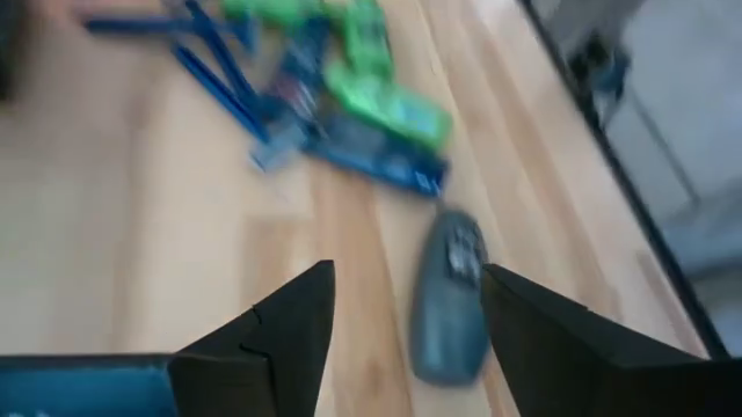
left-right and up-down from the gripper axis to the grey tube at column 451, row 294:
3 cm to the right; 6 cm down.
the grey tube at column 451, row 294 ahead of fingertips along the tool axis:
8 cm.
